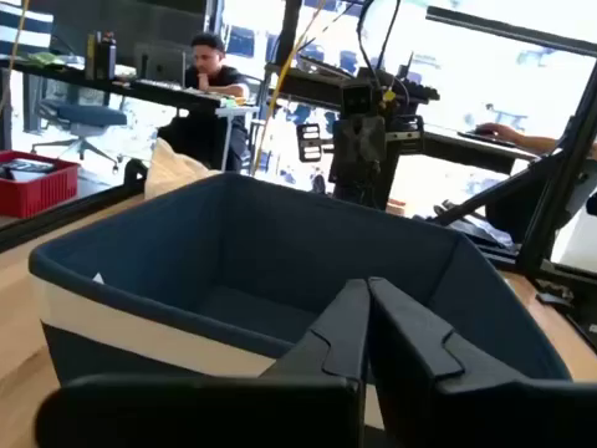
depth of the point at (362, 289)
Tell me briefly. Maybe 0.3 ft.
Give me the range from the camera to the point at (65, 67). Answer in a sentence. Its depth is about 6.9 ft.
Is the point at (162, 227) out past 0.61 ft from the camera? (Y/N) Y.
What depth does the camera see the point at (248, 21) at? Answer in a sentence. It's 9.2 ft away.
Estimate the camera's range to the point at (254, 312). Answer in a sentence. The camera is 1.4 ft from the point at (254, 312).
Depth reading at the point at (525, 39)? Tell me briefly. 8.8 ft.
What distance separates the point at (141, 115) from the camera? Tell me briefly. Estimated at 10.1 ft.
